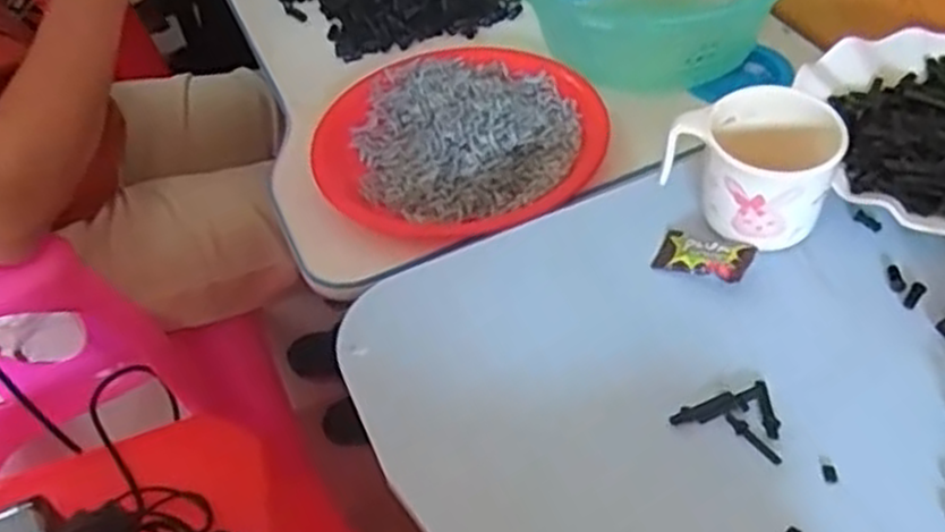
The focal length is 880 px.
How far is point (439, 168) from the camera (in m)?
0.69
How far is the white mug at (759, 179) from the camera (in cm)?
51.4
